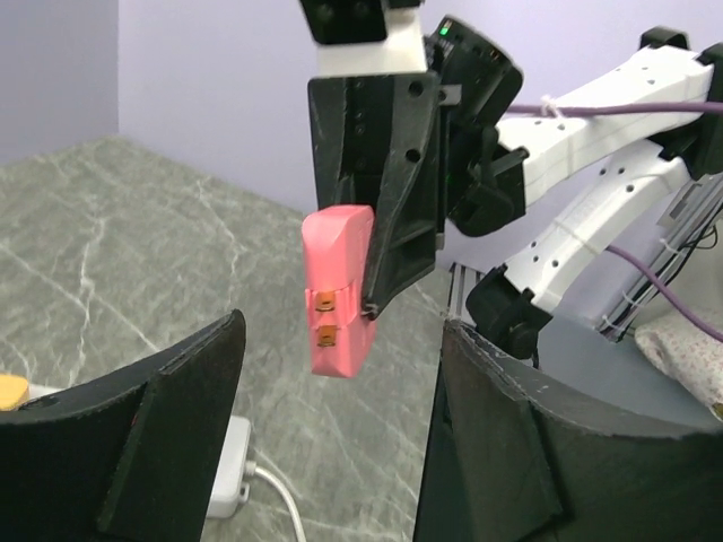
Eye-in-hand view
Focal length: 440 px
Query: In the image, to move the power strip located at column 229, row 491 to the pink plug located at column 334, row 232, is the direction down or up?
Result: Up
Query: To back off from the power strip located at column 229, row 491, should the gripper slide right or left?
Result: Right
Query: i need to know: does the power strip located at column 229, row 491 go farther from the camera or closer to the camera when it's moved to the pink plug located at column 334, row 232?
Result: Closer
